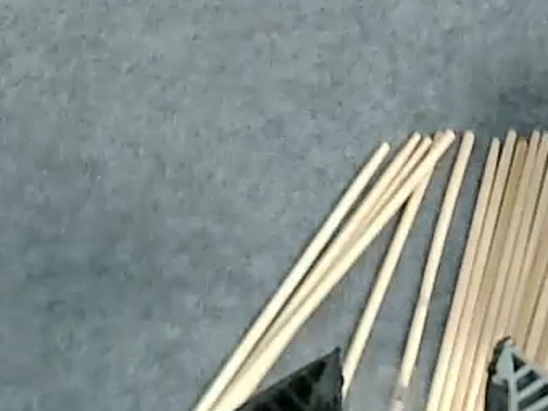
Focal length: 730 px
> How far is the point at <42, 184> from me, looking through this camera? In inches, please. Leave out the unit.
17.2
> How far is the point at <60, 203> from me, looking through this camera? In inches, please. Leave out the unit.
16.8
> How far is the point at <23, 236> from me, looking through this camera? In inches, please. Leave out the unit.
16.7
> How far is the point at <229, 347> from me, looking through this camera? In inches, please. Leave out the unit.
14.4
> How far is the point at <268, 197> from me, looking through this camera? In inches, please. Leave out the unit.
15.5
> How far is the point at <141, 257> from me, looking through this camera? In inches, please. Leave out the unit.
15.7
